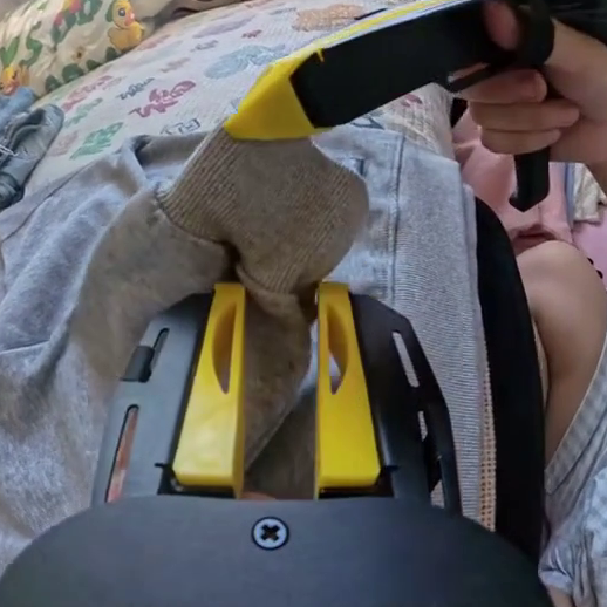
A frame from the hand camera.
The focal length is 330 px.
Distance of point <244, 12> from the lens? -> 33 in
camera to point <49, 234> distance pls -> 14 in
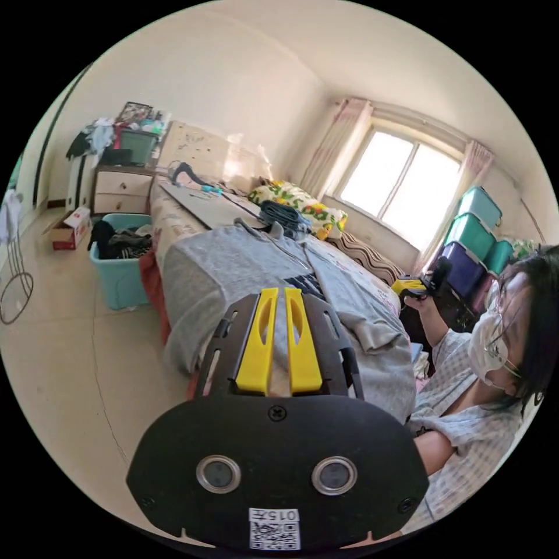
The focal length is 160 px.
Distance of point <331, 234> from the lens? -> 74 in
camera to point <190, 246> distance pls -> 15 in
